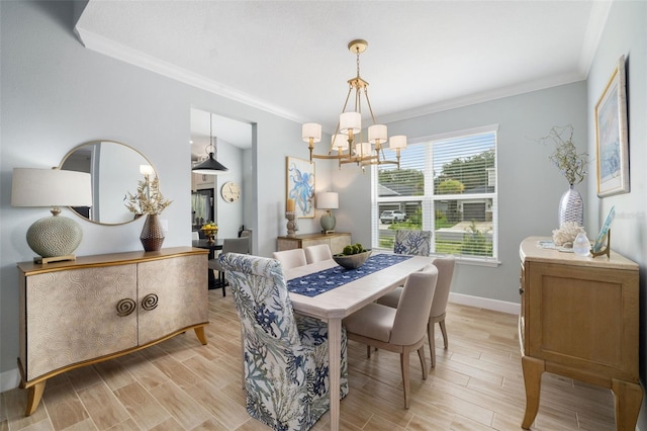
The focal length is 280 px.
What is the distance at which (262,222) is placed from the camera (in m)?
3.90

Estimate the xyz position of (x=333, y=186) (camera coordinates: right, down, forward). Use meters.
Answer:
(0.17, -0.52, 5.11)

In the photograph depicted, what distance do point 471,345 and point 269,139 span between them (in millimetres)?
3451

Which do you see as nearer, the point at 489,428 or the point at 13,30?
the point at 489,428

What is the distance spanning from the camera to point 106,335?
6.80 feet

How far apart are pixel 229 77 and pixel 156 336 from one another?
267 centimetres

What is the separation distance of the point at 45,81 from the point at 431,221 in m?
4.32

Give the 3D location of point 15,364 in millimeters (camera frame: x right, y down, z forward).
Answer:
(-2288, 1108, 2086)

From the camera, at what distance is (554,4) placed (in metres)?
2.02

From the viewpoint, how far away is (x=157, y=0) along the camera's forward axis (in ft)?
6.54

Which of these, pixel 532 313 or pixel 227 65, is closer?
pixel 532 313

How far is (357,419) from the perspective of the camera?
171cm

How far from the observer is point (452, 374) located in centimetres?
218

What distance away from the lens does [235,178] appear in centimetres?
688

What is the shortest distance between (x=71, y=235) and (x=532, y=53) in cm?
422

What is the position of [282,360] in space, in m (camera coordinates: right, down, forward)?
(-0.23, 0.81, 1.57)

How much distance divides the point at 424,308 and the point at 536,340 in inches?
23.2

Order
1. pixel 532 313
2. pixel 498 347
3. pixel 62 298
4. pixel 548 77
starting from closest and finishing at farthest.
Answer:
pixel 532 313 < pixel 62 298 < pixel 498 347 < pixel 548 77

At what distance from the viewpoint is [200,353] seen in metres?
2.56

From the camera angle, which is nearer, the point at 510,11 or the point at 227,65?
the point at 510,11

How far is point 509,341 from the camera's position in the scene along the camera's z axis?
2.71 meters

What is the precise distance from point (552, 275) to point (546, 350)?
41cm

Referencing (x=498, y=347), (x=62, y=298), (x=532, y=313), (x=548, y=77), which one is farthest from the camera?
(x=548, y=77)
